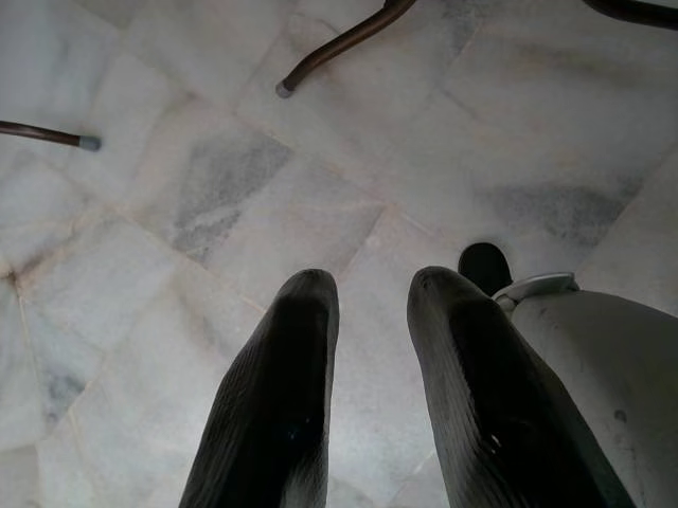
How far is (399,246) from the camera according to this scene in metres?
0.663

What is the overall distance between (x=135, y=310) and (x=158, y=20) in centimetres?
55.5

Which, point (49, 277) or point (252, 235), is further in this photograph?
point (49, 277)

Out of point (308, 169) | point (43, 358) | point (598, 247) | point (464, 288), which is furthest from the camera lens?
point (43, 358)

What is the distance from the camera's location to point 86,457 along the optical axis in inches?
30.70

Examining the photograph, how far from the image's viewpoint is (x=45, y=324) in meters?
0.812

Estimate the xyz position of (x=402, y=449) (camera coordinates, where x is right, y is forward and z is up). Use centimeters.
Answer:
(9.1, 64.8, -29.7)

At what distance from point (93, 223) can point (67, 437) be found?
400 mm

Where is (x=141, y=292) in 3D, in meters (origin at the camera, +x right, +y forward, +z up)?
(-0.358, 0.765, -0.070)

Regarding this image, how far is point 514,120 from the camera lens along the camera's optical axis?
2.089ft

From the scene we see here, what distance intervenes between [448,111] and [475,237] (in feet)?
0.650

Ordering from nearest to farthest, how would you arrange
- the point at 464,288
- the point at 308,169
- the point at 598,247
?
the point at 464,288, the point at 598,247, the point at 308,169

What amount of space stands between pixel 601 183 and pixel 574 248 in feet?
0.328

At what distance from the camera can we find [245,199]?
2.380 feet

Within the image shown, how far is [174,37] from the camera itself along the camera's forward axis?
803 millimetres

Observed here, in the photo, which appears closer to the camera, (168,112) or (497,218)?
(497,218)

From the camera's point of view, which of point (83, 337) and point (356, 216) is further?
point (83, 337)

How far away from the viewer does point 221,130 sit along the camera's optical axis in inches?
29.34

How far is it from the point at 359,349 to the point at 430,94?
0.412 m

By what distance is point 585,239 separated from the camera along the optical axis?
61.1 cm

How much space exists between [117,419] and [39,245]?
0.370 metres

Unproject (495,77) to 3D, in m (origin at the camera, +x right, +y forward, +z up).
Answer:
(0.232, 0.644, 0.266)

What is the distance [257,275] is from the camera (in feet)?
2.342
